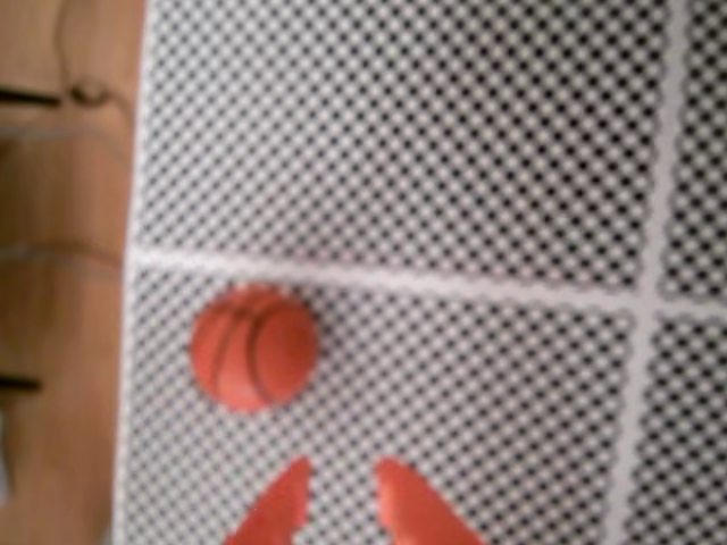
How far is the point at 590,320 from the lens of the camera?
0.193 metres

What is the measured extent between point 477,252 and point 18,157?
114.0 centimetres

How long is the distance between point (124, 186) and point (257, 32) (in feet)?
2.646

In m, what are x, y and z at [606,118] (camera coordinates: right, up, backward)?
(0.117, 0.077, -0.189)

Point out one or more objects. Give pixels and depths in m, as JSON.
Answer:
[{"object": "basketball", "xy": [253, 346], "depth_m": 0.159}]

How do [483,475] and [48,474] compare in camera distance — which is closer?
[483,475]

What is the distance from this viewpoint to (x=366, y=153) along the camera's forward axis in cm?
20.5

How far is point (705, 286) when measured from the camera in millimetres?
189

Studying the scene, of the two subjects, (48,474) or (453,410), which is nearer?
(453,410)

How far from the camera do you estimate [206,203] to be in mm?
219

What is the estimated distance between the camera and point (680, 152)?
18.5 cm

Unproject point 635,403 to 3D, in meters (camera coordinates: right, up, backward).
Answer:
(0.134, -0.061, -0.192)

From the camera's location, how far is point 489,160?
19.7cm

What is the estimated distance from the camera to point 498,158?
19.7 centimetres

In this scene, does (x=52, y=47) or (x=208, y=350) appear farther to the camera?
(x=52, y=47)

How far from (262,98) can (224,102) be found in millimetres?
22

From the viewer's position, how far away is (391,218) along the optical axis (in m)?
0.205

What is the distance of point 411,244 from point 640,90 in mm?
128
